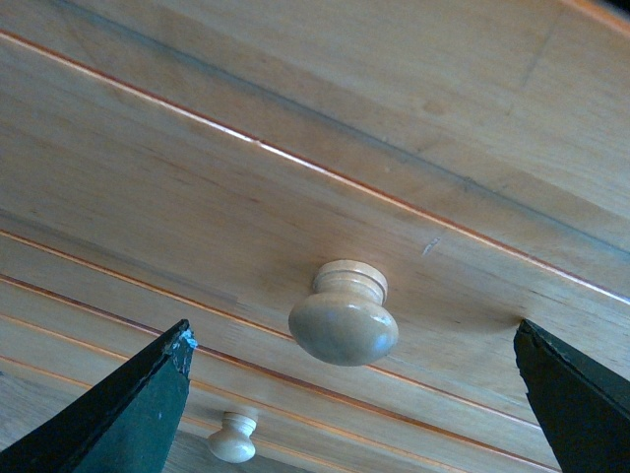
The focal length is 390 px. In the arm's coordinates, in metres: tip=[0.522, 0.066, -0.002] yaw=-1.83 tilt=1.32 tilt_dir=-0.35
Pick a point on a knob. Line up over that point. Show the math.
Knob: at (344, 318)
Going straight down, the gripper lands at: (346, 329)
Gap right in the image ≈ -0.007 m
Gap up in the image ≈ -0.009 m, ignoring height (the point only appears above the landing spot because of the viewpoint)
Image right, in the arm's axes = (cos(yaw), sin(yaw)) = (cos(-1.83), sin(-1.83)) = (-0.256, -0.967)
Image up, in the arm's axes = (-sin(yaw), cos(yaw)) = (0.967, -0.256)
Move = gap right × image right + gap up × image up = -0.007 × (-0.256, -0.967) + (-0.009) × (0.967, -0.256) = (-0.007, 0.009) m
New position = tip + move = (0.522, 0.066) + (-0.007, 0.009) = (0.515, 0.075) m
Distance to move = √((-0.007)² + 0.009²) = 0.011 m
Lined up to begin with (within 0.02 m)? 0.011 < 0.02, so yes
